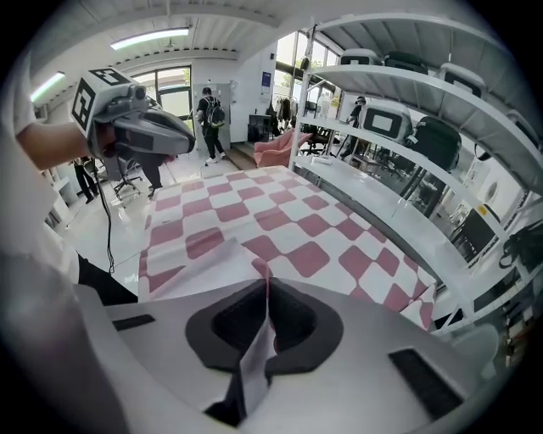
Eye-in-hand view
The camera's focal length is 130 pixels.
The spot at (345, 262) is at a depth of 25.3 cm.
In this image, the depth of the spot at (153, 221) is roughly 28.6 cm.
Judging by eye, the spot at (323, 252) is 27.1 cm from the camera.
Checking the spot at (232, 109) against the spot at (263, 126), the farther from the camera turns out to be the spot at (263, 126).
In camera coordinates, the spot at (241, 108) has a depth of 294.0 cm.
The camera sees the spot at (177, 199) at a depth of 36.9 cm.
